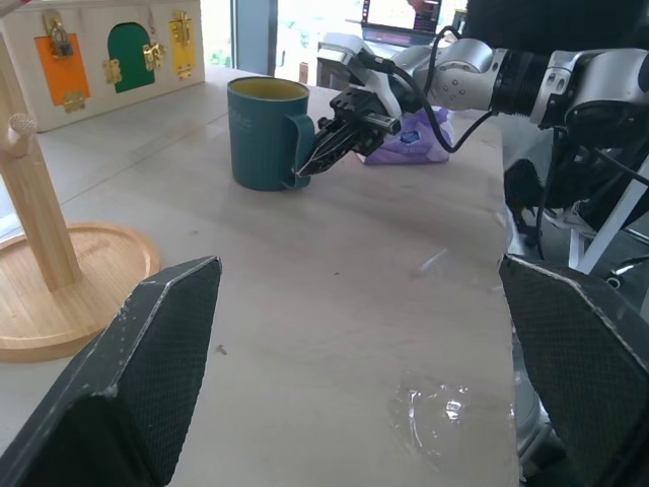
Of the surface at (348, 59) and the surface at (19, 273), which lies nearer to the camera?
The surface at (19, 273)

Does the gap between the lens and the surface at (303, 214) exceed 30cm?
Yes

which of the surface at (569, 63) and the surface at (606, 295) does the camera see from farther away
The surface at (569, 63)

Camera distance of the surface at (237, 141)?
36.8cm

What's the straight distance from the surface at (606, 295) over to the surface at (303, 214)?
31.4cm

